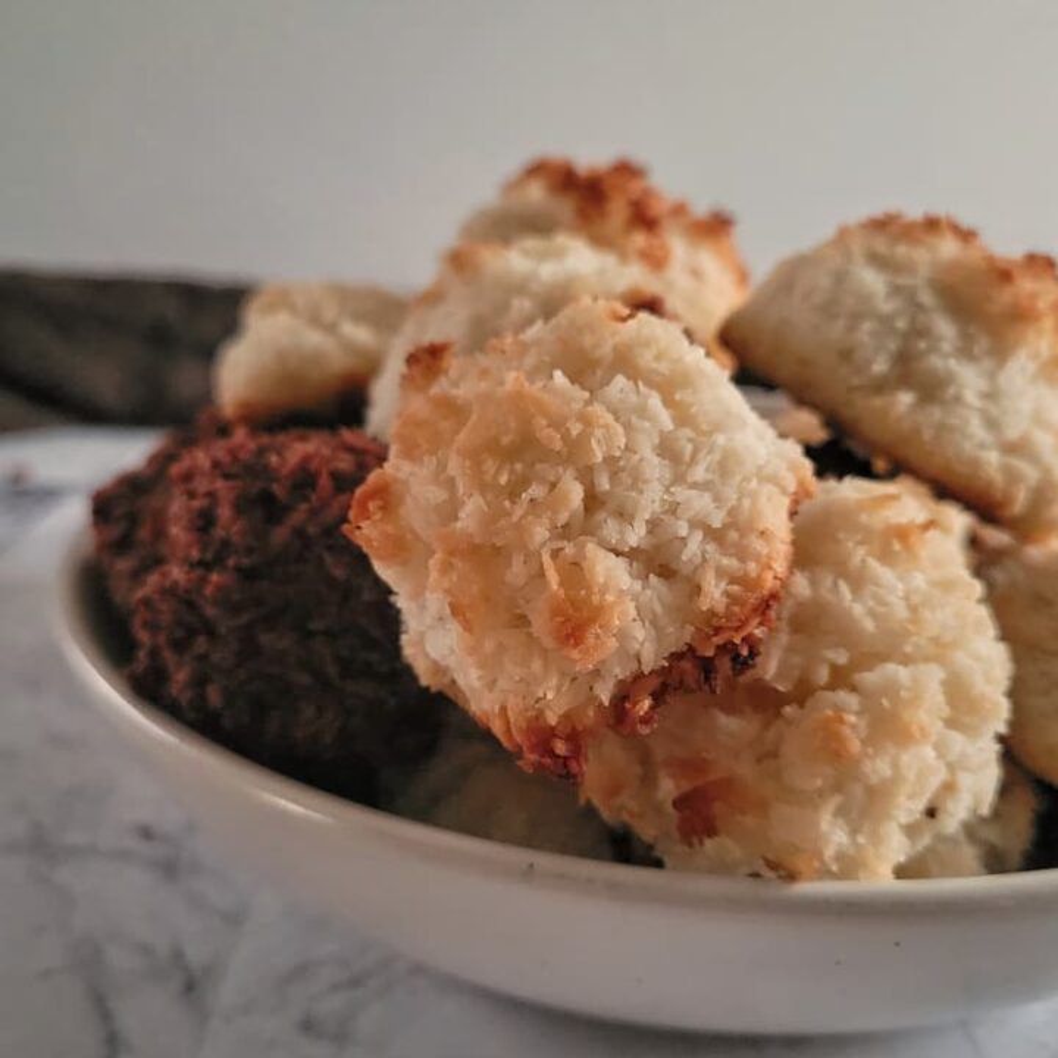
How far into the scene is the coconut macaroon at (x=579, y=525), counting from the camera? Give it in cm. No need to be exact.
About 19cm.
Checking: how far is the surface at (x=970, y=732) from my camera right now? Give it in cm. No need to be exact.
About 21cm.
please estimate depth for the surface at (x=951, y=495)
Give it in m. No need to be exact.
About 0.24m.
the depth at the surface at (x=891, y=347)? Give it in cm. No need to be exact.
About 24cm.
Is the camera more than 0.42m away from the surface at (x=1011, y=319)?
No.
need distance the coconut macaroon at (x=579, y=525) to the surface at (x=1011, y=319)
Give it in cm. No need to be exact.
About 8cm.
